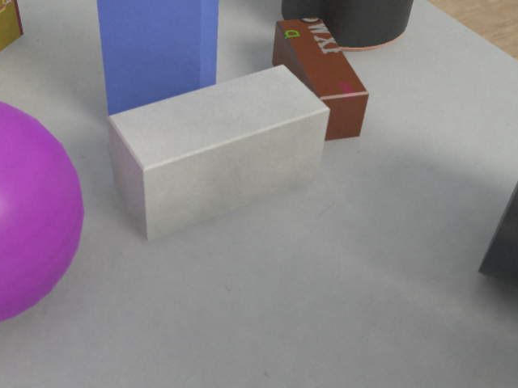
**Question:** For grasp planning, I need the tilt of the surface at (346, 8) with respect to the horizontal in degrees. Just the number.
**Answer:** 90

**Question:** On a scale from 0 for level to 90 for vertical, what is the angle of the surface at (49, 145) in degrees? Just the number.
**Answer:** 51

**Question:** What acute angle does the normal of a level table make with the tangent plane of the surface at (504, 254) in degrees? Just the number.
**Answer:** 3

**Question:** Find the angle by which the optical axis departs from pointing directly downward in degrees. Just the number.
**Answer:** 46

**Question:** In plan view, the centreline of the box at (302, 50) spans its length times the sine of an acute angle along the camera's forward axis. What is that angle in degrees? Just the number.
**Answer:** 74

